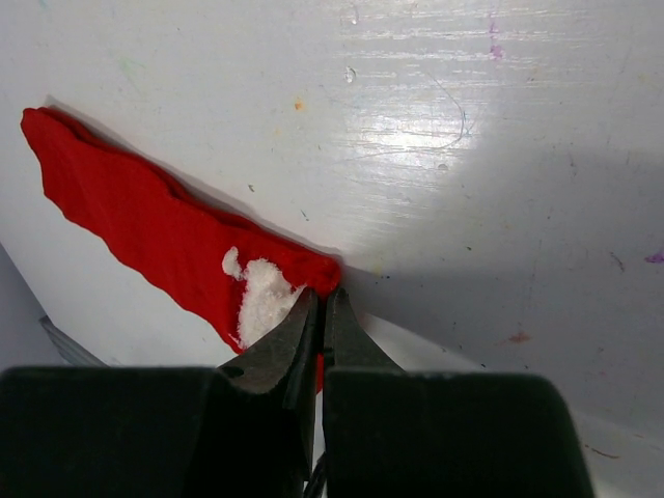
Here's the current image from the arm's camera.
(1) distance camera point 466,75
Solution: Approximately 89 mm.
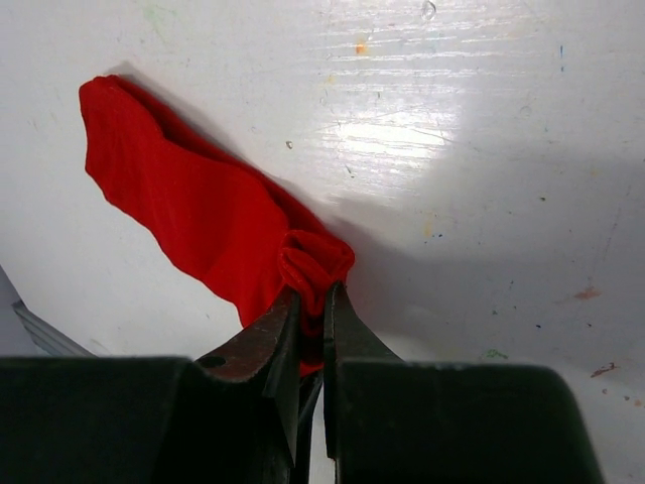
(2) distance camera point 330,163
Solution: Approximately 136 mm.
